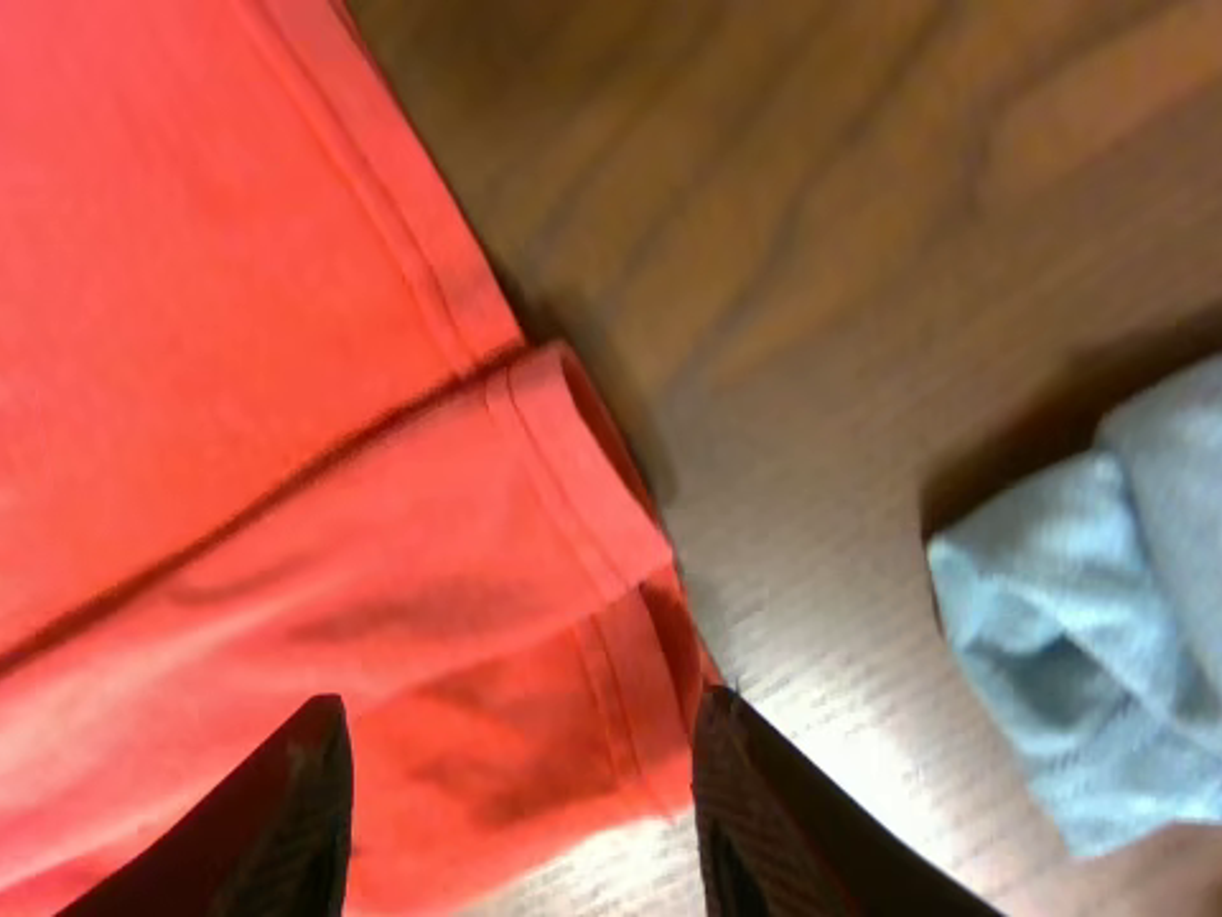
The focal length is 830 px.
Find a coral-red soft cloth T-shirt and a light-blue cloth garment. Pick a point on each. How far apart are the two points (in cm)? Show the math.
Coral-red soft cloth T-shirt: pixel (164, 472), depth: about 20.3 cm
Light-blue cloth garment: pixel (1139, 576), depth: about 16.1 cm
Difference in the image plane: about 21.0 cm
Depth difference = 20.3 - 16.1 = 4.2 cm
Straight-line distance = sqrt(difference in the image plane^2 + depth difference^2) = sqrt(21.0^2 + 4.2^2) = 21.4 cm
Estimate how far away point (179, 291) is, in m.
0.19
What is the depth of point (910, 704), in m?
0.20
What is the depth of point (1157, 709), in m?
0.16
